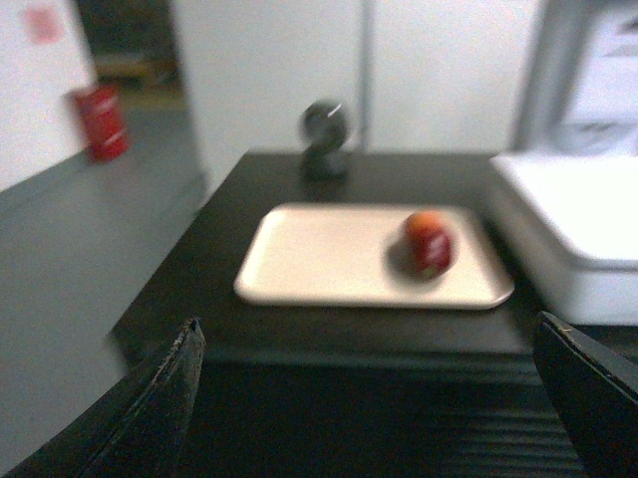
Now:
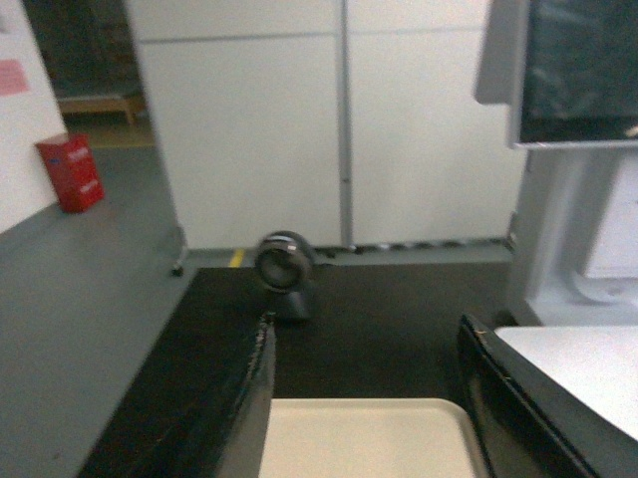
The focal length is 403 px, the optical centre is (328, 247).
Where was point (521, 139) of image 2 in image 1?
out of view
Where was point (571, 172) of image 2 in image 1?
[563, 29]
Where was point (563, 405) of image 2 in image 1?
on the gripper
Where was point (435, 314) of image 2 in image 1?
[447, 175]
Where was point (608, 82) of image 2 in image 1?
out of view
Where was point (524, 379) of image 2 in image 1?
on the gripper
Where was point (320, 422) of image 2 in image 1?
[356, 223]
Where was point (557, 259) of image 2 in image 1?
[549, 109]
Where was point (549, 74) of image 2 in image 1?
out of view
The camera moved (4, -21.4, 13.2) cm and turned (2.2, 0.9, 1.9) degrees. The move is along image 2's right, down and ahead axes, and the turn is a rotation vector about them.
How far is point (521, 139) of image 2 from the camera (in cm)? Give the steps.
Same point in image 1: out of view, so can't triangulate
Depth: about 37.2 cm
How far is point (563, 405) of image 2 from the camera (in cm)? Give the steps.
Same point in image 1: it moves with the camera, so can't triangulate
Depth: about 6.8 cm
